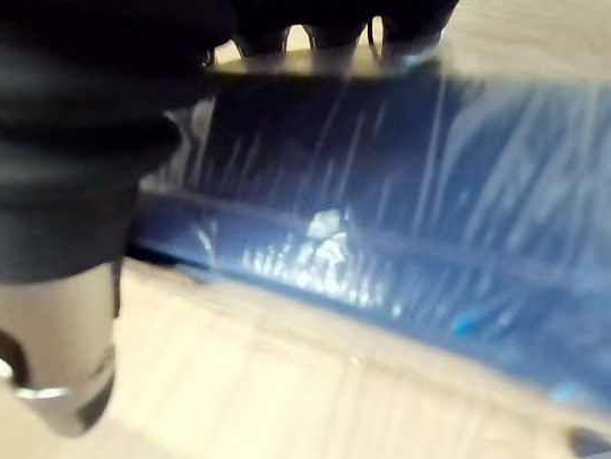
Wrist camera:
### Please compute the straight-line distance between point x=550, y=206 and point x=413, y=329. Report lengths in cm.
About 4.2 centimetres

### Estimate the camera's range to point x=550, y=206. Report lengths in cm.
About 7.7 centimetres

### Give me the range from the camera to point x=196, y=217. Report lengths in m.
About 0.076 metres

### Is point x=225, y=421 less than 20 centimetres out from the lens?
No

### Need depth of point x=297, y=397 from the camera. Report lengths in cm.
About 26.6 centimetres

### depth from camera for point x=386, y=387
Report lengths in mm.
About 269 millimetres

